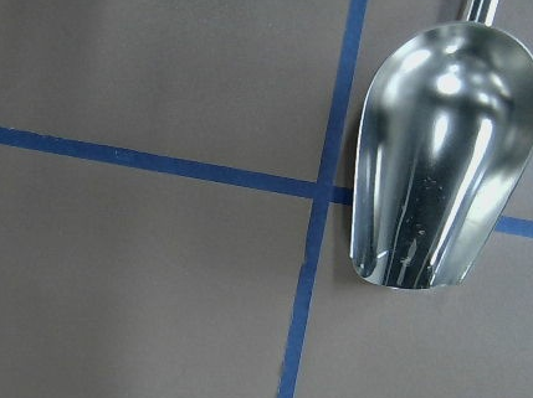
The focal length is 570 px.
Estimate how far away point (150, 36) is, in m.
0.340
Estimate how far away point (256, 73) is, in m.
0.343
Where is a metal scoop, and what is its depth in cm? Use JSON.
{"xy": [445, 156], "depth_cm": 32.1}
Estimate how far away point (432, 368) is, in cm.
35.6
